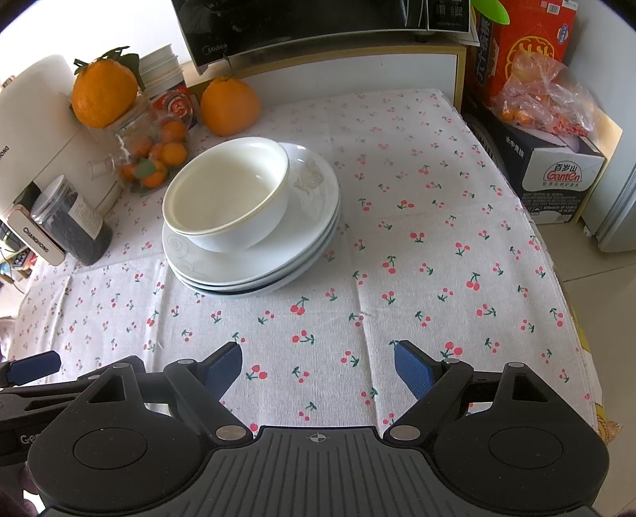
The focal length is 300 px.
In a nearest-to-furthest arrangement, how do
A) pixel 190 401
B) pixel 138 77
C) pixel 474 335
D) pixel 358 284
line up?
pixel 190 401, pixel 474 335, pixel 358 284, pixel 138 77

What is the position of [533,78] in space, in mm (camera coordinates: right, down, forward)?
(449, -411, 394)

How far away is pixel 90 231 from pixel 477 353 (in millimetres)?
455

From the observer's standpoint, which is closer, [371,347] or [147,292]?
[371,347]

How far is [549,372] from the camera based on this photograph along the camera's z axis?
0.575 ft

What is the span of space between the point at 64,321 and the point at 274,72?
0.50m

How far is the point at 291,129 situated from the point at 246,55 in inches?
8.39

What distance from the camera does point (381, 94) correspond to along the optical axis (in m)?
0.43

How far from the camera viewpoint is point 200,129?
443 millimetres

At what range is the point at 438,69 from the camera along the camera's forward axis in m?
0.41

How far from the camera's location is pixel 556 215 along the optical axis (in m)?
0.57

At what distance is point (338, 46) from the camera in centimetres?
39.6

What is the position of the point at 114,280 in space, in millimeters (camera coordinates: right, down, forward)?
(-250, 6, 302)

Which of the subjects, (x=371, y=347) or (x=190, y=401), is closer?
(x=190, y=401)

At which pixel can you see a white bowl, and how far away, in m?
(226, 198), 0.264 m

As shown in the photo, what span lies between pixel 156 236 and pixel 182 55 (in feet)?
1.07

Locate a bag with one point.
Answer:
(544, 107)

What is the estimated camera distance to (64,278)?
32.8cm

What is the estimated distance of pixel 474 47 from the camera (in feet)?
1.58
